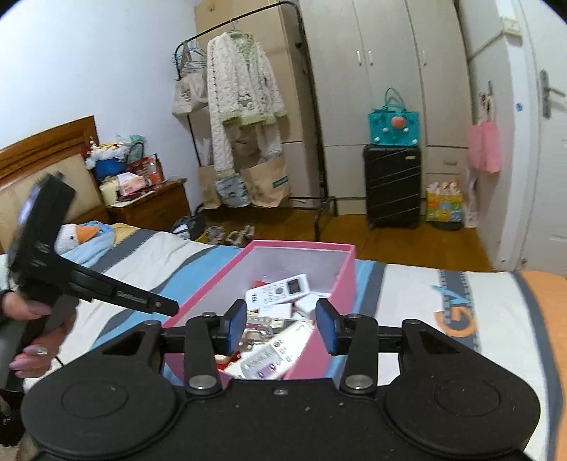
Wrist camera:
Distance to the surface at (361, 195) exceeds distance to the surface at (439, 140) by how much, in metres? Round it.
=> around 0.4 metres
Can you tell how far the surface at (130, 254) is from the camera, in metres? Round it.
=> around 0.8 metres
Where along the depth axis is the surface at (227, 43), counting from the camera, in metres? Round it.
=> around 1.2 metres
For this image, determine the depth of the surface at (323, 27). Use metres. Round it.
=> around 1.3 metres
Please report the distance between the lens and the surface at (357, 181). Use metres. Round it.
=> around 1.7 metres
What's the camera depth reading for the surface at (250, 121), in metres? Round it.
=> around 1.4 metres
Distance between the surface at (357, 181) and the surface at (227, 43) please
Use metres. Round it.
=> around 1.2 metres
